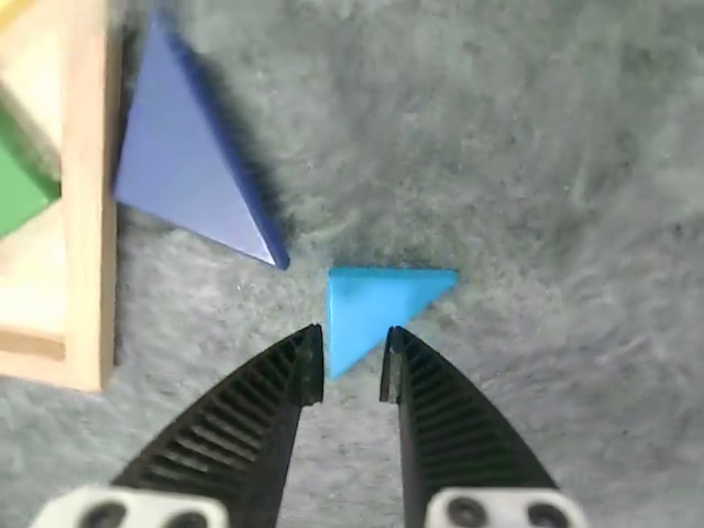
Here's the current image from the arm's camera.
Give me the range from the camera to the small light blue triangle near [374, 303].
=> 143 mm
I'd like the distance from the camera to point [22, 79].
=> 121 mm
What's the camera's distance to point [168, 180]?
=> 129 mm
